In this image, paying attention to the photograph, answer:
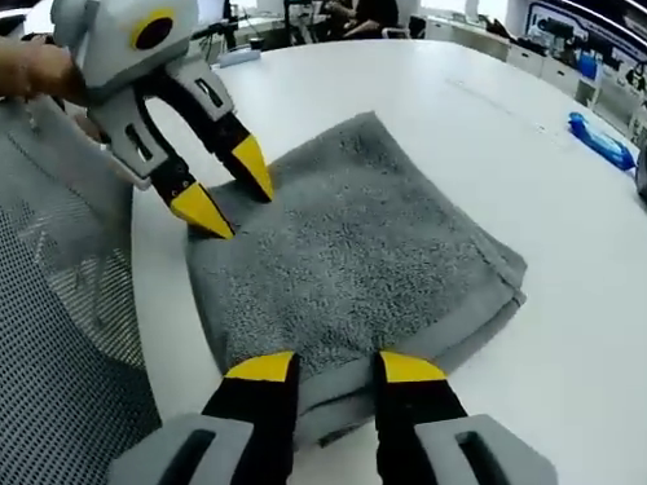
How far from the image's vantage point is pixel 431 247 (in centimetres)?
14.9

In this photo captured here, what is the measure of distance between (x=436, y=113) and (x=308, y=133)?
0.188 m

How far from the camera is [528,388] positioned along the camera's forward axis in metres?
0.113

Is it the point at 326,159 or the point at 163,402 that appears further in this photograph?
the point at 326,159

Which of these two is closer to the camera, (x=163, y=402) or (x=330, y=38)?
(x=163, y=402)

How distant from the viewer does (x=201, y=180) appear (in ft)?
0.810

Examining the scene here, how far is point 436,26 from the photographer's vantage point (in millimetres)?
2186

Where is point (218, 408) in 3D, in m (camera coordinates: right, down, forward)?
(-0.032, 0.050, 0.067)

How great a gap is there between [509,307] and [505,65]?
3.350 ft

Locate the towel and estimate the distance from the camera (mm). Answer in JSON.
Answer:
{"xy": [346, 255], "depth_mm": 155}

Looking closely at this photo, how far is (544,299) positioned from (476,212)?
9.3cm

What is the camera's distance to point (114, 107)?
113 mm

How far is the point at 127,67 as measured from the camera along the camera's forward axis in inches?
3.77

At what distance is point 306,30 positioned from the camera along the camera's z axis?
68.31 inches

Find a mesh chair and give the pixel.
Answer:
(23,320)

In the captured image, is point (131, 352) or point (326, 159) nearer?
point (131, 352)

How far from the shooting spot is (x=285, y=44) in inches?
70.39

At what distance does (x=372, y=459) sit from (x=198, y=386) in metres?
0.102

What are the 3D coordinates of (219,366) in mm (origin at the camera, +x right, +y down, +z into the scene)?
(-59, 71, 136)
